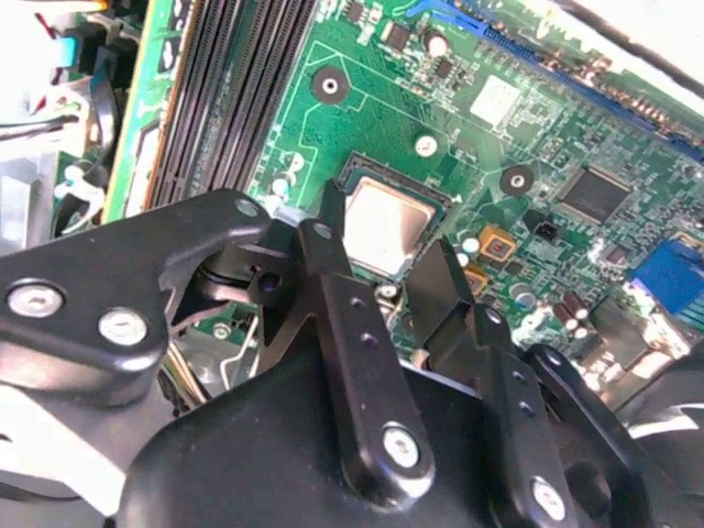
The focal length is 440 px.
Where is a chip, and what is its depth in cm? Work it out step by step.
Location: (595, 195)
Edge pixels: (581, 216), (607, 174)
Apparent size = sqrt((607 - 581)^2 + (216 - 174)^2) = 49 px
Actual size: about 1.8 cm
Depth = focal length * actual size / apparent size = 440 * 1.8 / 49 = 16.2 cm
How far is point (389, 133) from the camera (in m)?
0.153
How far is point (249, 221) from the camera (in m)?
0.102
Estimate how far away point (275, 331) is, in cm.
10.8
